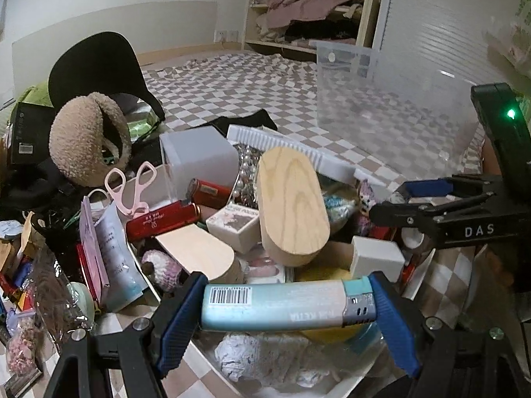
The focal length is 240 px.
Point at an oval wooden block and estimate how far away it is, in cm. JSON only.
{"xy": [292, 212], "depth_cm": 16.3}
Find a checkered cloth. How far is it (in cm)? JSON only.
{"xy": [232, 85], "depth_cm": 71.8}
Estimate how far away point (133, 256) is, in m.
0.18
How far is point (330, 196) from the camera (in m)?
0.22
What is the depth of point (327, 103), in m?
0.48
